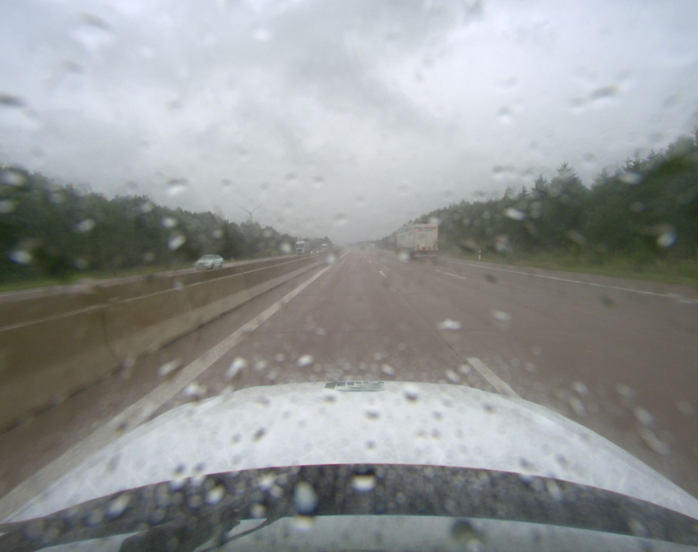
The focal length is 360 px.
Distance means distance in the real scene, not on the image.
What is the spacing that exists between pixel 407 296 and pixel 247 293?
466 centimetres

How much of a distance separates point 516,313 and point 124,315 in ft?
24.2

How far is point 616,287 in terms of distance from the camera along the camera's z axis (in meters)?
12.4

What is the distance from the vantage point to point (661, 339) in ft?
18.5

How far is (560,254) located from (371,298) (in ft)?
133

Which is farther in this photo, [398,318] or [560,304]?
[560,304]

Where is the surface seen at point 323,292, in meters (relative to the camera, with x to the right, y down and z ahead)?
(-0.84, 0.52, 12.06)

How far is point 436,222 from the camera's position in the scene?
36999 millimetres

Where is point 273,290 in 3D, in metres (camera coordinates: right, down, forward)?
(-2.68, 0.48, 12.89)

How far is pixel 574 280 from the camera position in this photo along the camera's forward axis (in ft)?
48.9

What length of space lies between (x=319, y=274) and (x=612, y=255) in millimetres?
24989

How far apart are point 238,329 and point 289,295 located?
4756mm

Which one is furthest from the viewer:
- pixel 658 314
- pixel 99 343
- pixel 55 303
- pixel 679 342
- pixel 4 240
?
pixel 4 240

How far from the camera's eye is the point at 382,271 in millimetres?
21556

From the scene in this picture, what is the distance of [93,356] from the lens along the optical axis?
4.39 metres

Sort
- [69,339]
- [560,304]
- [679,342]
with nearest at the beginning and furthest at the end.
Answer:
[69,339]
[679,342]
[560,304]

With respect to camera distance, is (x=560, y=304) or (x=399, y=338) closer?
(x=399, y=338)

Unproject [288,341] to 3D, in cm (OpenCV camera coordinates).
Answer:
(-98, 103, 596)

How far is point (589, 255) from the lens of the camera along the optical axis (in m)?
29.1

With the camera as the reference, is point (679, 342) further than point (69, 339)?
Yes

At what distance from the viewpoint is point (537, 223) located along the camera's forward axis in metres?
48.3

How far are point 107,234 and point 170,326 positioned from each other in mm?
53111

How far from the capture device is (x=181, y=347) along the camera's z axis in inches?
229
